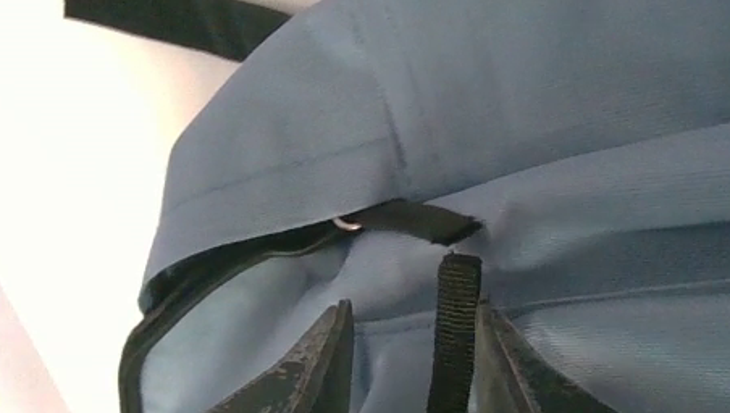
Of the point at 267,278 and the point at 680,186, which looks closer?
the point at 680,186

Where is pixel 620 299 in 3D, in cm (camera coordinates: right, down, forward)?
(4.7, 1.7, 12.4)

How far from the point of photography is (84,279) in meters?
0.535

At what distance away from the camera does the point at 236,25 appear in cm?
26.9

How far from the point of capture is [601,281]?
0.129 meters

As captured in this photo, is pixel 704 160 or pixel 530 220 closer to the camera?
pixel 704 160

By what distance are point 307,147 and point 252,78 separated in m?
0.028

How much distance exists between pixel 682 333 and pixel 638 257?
1.6 centimetres

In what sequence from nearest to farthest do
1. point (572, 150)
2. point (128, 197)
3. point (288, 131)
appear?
1. point (572, 150)
2. point (288, 131)
3. point (128, 197)

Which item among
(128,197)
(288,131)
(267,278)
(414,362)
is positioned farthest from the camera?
(128,197)

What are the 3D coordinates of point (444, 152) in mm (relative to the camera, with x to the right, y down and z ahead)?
(19, -12, 160)

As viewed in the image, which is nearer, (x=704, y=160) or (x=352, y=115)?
(x=704, y=160)

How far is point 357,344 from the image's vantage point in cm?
17.8

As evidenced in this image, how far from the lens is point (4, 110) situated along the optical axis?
502 millimetres

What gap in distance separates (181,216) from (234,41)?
0.308 ft

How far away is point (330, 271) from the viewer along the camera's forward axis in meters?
0.203

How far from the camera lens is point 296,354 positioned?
0.377 feet

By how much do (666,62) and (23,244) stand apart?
1.962ft

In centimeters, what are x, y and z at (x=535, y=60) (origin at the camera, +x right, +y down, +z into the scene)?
(3.3, -2.8, 13.5)

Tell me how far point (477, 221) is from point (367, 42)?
54 millimetres

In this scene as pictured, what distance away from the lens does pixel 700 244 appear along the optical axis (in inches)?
4.50

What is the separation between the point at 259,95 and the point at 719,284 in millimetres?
129

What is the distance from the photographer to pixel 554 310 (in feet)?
0.443
